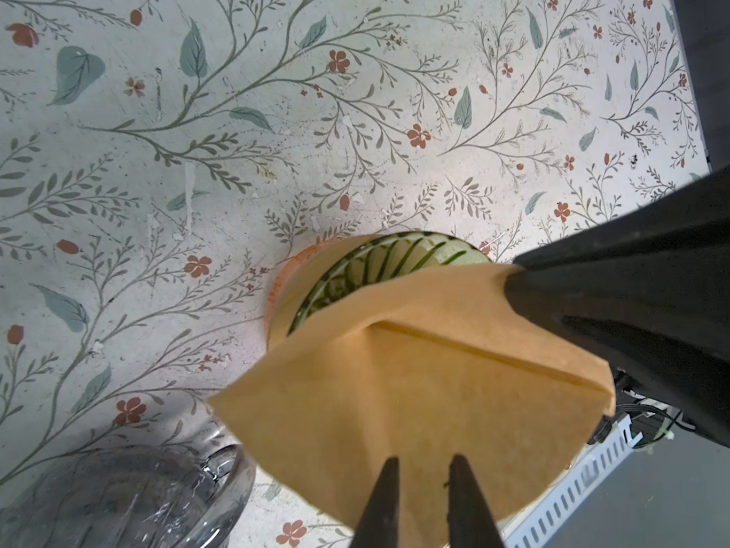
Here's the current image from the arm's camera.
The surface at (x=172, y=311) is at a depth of 24.5 cm.
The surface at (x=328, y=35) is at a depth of 26.3 cm.
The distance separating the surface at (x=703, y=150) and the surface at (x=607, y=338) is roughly 50.4 cm.
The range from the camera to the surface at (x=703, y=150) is 38.8 cm.
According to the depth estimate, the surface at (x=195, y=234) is 24.6 cm from the camera.
